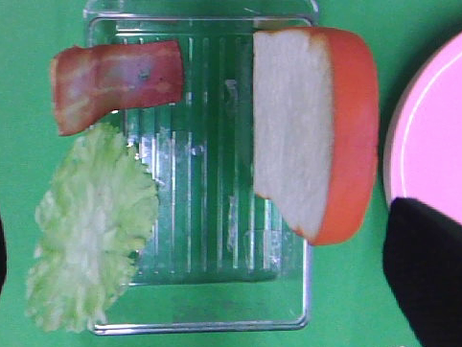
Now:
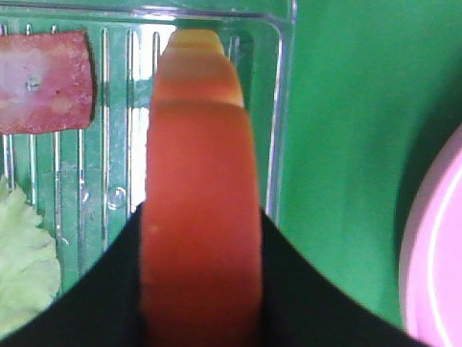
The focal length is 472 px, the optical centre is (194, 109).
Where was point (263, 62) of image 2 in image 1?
hidden
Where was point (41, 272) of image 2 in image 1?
[145, 207]
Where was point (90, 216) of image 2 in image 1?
[178, 164]
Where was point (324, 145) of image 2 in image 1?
hidden
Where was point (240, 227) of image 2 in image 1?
moved
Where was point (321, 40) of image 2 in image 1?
hidden
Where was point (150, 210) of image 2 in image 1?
moved
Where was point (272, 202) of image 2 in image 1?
hidden
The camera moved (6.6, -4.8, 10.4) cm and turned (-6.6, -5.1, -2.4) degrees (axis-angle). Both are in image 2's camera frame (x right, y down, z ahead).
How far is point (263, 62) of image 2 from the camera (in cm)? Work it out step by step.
In image 1: hidden, so can't triangulate
Estimated depth ≈ 20.0 cm
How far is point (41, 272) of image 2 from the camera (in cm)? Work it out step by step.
In image 1: (145, 207)
Lens distortion: small
With the camera's turn undone = (145, 207) rotated by (6.6, 5.1, 2.4) degrees = (185, 150)
Shift in x = 185 - 41 = 144 px
Pixels from centre = 185 - 194 = -9 px
Depth = (focal length * move right - pixels from centre * move ahead) / shift = (472 * 6.6 - (-9) * 10.4) / 144 = (3115.2 - (-93.6)) / 144 = 3208.8 / 144 = 22.3 cm
